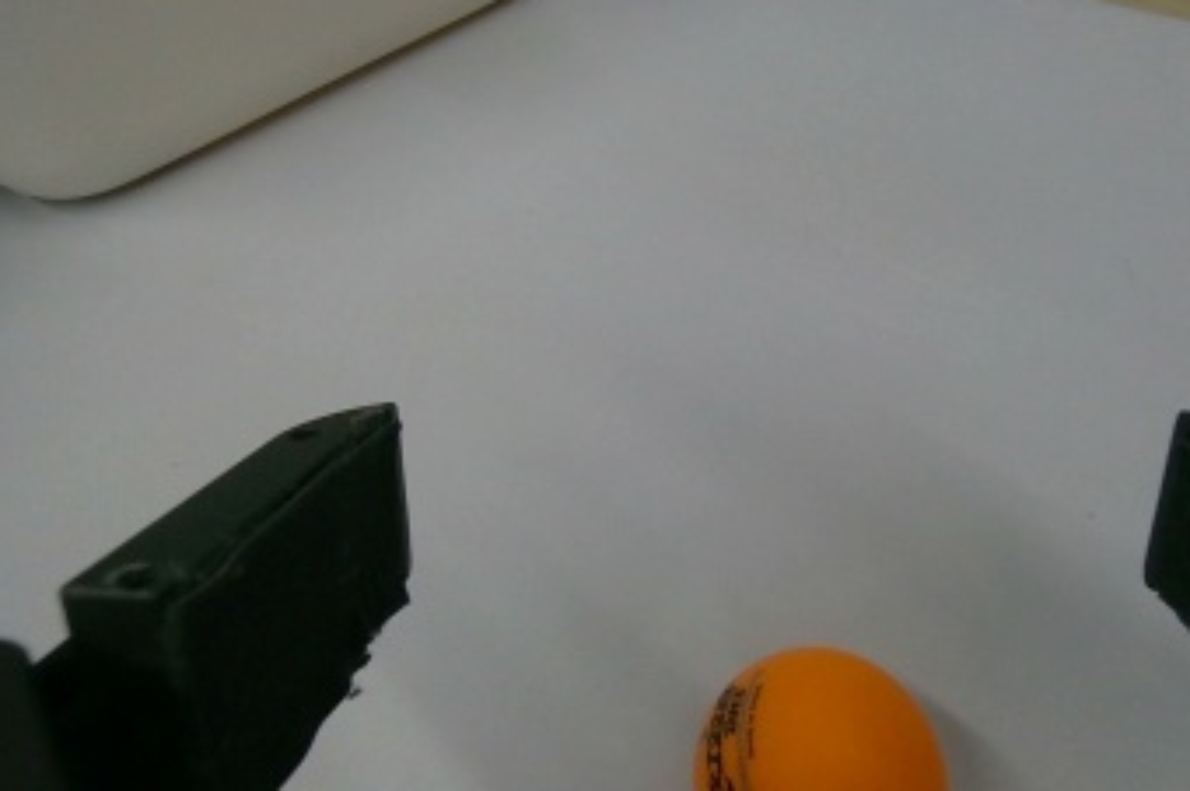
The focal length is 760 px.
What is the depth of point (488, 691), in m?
0.154
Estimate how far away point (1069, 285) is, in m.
0.213
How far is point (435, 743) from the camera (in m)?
0.148
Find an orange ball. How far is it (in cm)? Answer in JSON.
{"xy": [817, 729], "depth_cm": 11.1}
